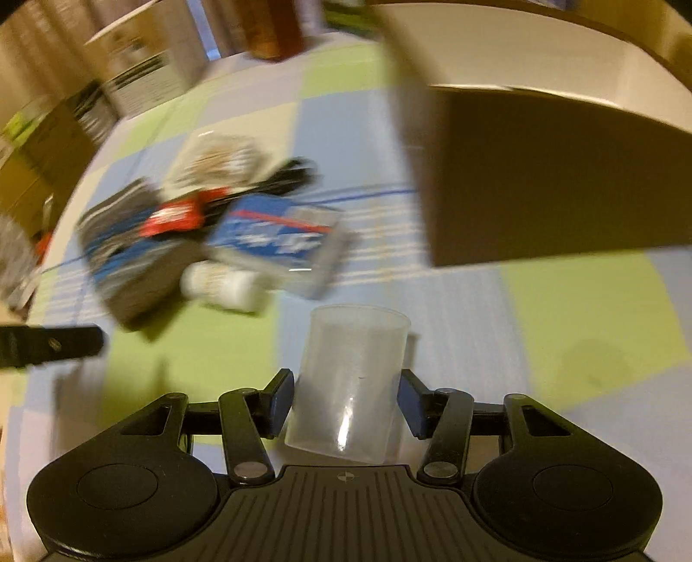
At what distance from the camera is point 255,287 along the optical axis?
7.64 inches

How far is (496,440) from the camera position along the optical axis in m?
0.133

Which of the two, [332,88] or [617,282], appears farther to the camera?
[332,88]

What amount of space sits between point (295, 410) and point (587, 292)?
0.638 ft

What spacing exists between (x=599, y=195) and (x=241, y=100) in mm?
403

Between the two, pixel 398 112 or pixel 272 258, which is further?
pixel 398 112

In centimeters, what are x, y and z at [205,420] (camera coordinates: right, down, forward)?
(-4.1, 3.5, 8.5)

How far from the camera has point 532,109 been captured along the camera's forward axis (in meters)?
0.094

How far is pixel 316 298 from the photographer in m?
0.202

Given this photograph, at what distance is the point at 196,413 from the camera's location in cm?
8.4

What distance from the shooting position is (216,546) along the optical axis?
3.6cm

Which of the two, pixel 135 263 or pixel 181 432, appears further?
pixel 135 263

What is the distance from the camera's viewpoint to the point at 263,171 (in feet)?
0.878

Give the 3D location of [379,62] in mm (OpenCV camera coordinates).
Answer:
(46, -321, 350)

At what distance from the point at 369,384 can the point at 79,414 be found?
23.9cm

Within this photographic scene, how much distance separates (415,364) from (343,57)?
17.10 inches

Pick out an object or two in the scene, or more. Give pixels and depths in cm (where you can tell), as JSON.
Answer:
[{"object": "brown cardboard box", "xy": [541, 173], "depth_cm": 12.4}, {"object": "clear plastic cup", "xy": [350, 385]}]

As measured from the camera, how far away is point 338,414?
0.123m
